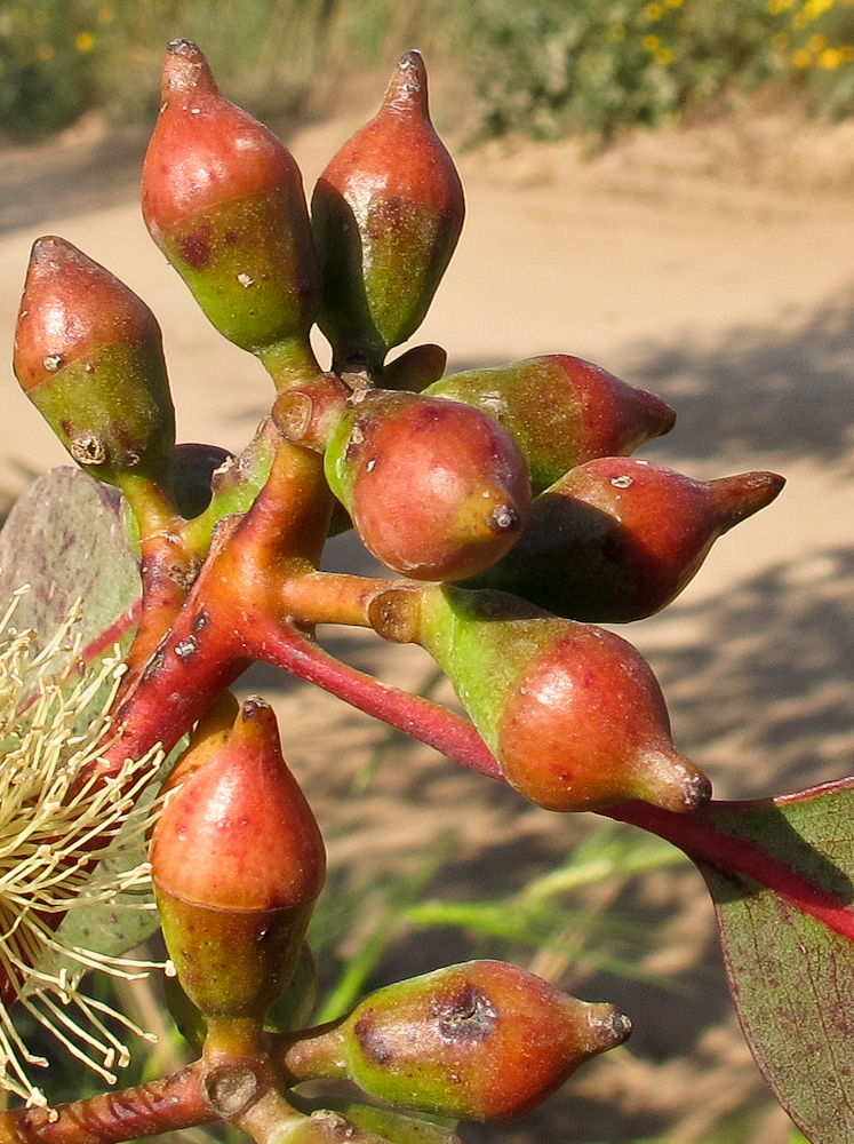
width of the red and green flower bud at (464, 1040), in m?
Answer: 0.008 metres.
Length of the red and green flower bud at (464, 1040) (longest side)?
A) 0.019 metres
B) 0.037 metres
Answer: A)
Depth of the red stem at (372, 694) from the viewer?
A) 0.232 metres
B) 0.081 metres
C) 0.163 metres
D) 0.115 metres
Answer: D)
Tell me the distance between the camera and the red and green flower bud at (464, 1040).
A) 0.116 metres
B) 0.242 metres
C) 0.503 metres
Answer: A)
